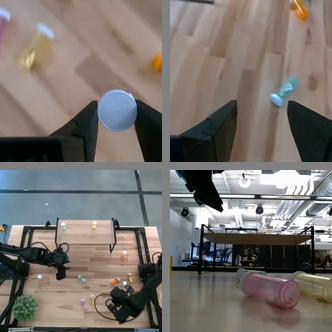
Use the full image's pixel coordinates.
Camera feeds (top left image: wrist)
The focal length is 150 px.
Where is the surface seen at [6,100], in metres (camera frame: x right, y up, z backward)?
(-0.105, -0.027, -0.224)

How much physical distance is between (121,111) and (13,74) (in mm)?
186

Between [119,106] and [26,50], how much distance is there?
0.602 ft

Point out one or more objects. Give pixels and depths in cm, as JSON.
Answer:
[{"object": "white-capped bottle", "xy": [117, 111], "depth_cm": 9.0}]

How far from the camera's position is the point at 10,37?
23.2 centimetres

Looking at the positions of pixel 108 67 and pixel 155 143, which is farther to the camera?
pixel 108 67

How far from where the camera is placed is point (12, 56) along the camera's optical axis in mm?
229

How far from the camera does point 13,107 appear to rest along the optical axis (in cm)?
22.2

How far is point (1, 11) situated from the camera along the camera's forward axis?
22.2 cm

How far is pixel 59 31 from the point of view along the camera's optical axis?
0.745 feet

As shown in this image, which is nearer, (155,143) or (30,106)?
(155,143)

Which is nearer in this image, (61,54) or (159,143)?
(159,143)

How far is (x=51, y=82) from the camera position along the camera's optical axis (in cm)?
22.1

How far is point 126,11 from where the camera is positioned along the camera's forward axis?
22.1cm

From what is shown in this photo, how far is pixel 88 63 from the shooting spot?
0.219 m

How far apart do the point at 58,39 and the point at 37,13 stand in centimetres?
5.2

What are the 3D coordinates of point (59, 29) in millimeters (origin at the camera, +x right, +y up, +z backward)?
(-32, 79, -227)
